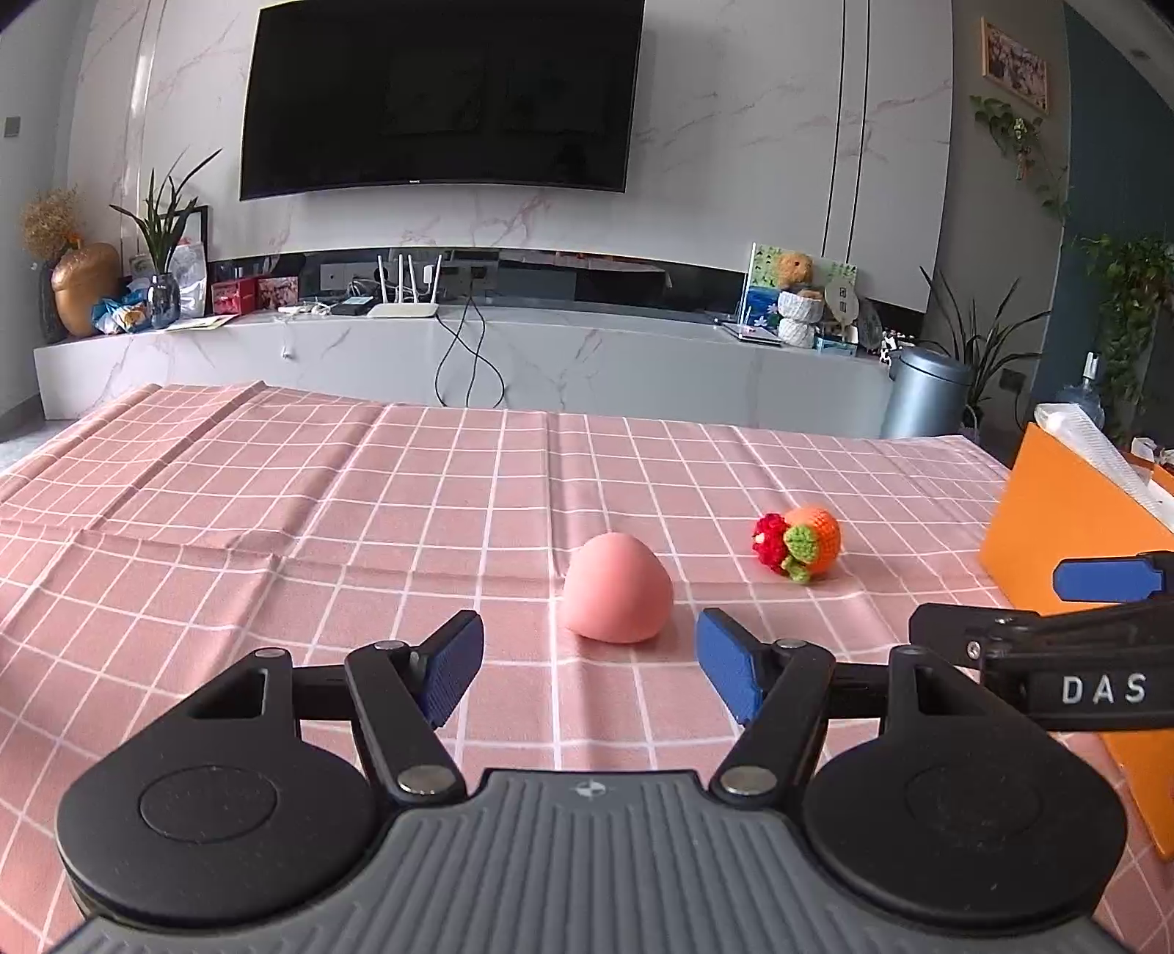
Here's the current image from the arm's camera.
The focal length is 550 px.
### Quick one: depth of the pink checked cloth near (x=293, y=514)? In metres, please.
About 0.332 metres from the camera.

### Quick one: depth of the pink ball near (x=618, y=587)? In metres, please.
About 0.246 metres from the camera.

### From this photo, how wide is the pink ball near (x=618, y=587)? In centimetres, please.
Just about 5.3 centimetres.

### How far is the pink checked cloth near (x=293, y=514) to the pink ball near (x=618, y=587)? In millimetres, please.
Just about 233 millimetres.

